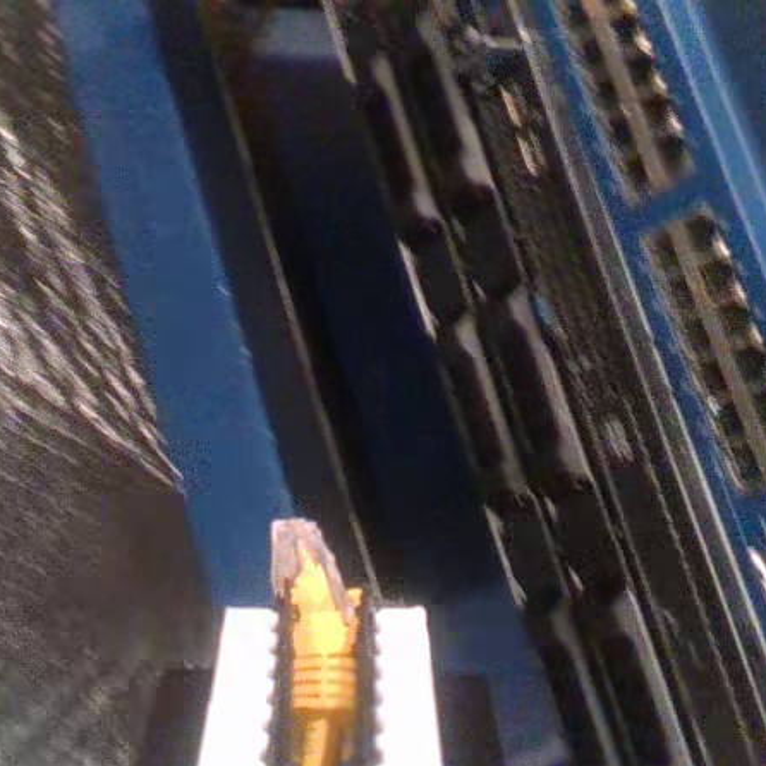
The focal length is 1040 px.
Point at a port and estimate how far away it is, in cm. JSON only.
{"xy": [758, 430], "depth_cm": 31.4}
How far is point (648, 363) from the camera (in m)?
0.335
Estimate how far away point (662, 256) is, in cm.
33.1
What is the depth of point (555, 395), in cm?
35.5
